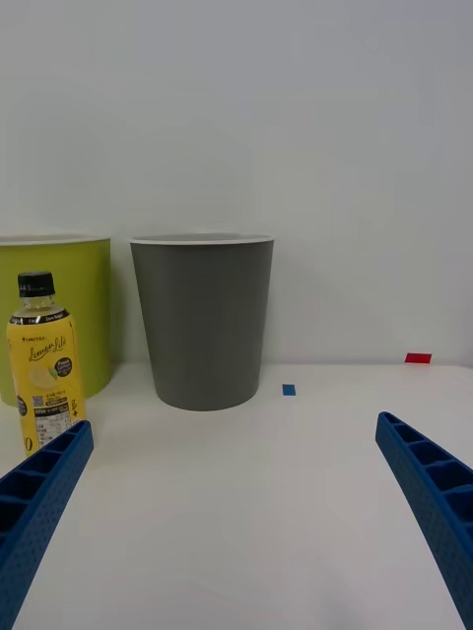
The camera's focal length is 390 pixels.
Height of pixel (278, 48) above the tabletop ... 49.3 centimetres
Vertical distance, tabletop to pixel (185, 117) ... 40.5 centimetres
